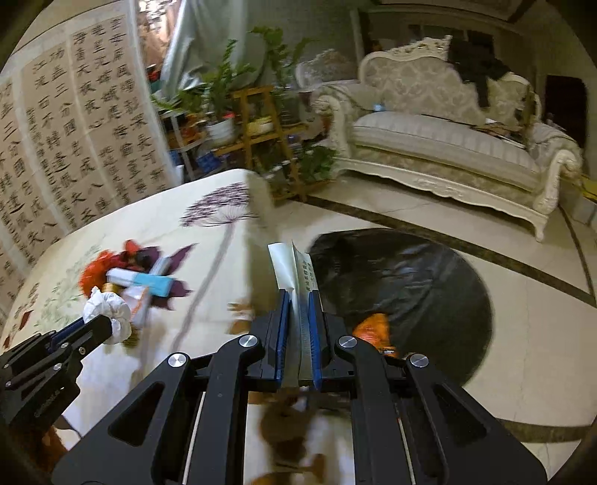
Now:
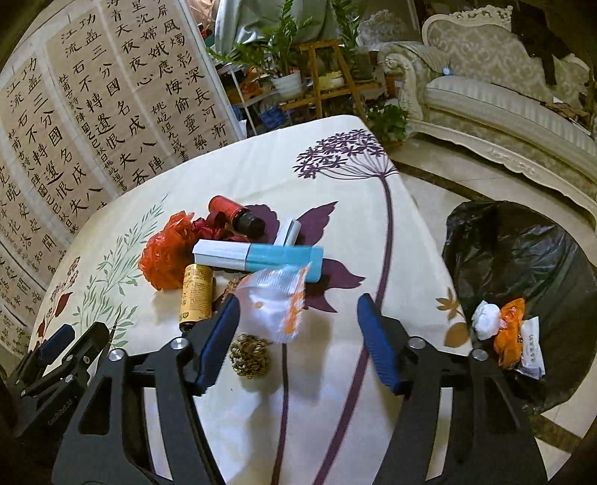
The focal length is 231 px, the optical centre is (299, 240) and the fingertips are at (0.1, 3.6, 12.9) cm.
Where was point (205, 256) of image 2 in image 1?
[113, 277]
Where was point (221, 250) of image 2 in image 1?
[121, 275]
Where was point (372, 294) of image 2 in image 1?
[191, 300]
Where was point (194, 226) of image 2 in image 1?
[112, 260]
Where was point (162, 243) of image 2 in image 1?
[91, 270]
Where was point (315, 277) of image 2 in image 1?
[160, 292]
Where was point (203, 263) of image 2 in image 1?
[112, 282]
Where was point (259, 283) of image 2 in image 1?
[126, 293]
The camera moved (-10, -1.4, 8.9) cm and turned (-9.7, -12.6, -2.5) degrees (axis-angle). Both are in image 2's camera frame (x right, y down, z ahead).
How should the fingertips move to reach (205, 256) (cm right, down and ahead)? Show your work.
Same point in image 1: (113, 277)
Lens distortion: too large to triangulate
Depth ~ 15.4 cm
Right of the camera ~ -6.6 cm
Down from the camera ~ 1.1 cm
From the fingertips = (right, down, depth) - fingertips = (-6.6, 1.1, 15.4) - (0.1, 3.6, 12.9) = (-6.7, -2.5, 2.5) cm
Between the fingers? no
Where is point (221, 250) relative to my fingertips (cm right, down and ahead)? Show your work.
Same point in image 1: (121, 275)
Lens distortion: too large to triangulate
Depth ~ 15.3 cm
Right of the camera ~ -5.4 cm
Down from the camera ~ 0.7 cm
From the fingertips = (right, down, depth) - fingertips = (-5.4, 0.7, 15.3) - (0.1, 3.6, 12.9) = (-5.5, -2.9, 2.4) cm
Between the fingers? no
